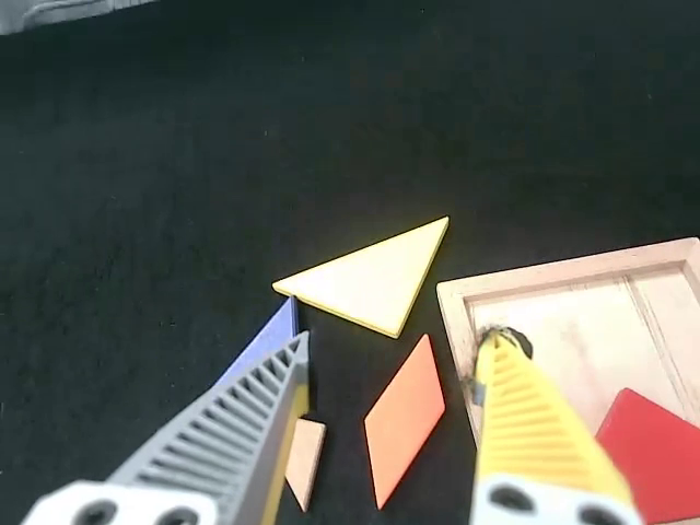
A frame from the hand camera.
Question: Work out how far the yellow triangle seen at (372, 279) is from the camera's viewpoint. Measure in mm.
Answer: 239 millimeters

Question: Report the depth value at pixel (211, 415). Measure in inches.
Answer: 3.7 inches

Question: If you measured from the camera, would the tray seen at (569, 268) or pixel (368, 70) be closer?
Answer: the tray seen at (569, 268)

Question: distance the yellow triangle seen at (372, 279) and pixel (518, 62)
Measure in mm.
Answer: 160 millimeters

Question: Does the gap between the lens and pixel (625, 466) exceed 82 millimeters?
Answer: yes

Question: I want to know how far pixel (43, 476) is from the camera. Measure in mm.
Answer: 229 millimeters

